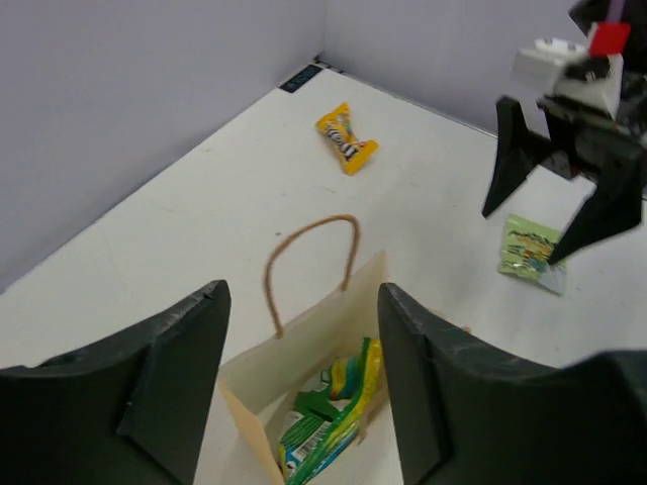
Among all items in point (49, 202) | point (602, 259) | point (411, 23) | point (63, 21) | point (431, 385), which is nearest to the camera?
point (431, 385)

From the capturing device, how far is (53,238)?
1.723 ft

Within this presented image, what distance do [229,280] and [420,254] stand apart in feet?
0.84

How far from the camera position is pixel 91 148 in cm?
50.6

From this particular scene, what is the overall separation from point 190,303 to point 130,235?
48.3 centimetres

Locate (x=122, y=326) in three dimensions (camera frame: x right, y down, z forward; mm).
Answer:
(-230, 96, 470)

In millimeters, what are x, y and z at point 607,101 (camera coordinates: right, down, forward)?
(218, -109, 294)

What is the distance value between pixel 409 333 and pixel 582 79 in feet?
0.97

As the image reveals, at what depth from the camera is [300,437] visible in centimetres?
35.4

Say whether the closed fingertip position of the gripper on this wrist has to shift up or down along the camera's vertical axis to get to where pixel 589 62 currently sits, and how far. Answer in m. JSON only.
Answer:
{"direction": "up", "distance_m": 0.147}

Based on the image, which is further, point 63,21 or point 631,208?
point 63,21

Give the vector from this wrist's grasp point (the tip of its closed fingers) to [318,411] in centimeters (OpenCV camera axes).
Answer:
(0.8, 13.7, 21.9)

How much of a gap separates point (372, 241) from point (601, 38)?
1.102 ft

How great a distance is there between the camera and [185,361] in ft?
0.34

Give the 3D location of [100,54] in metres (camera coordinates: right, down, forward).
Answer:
(-0.249, -0.222, 0.454)

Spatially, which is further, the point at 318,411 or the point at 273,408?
the point at 273,408

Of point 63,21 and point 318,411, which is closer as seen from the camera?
point 318,411

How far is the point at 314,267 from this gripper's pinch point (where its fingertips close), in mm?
377

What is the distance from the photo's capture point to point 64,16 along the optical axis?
40.4cm

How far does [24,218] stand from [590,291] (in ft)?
2.38

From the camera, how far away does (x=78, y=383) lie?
0.06 meters

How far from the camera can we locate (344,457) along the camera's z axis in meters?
0.40

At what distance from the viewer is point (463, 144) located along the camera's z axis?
0.68 m

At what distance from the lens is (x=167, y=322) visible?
3.94 inches

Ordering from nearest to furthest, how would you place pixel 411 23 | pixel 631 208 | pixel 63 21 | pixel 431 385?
pixel 431 385, pixel 631 208, pixel 63 21, pixel 411 23

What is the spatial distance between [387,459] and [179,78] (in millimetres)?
557

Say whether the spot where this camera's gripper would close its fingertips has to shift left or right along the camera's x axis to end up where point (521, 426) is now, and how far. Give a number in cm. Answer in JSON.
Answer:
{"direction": "right", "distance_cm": 3.2}
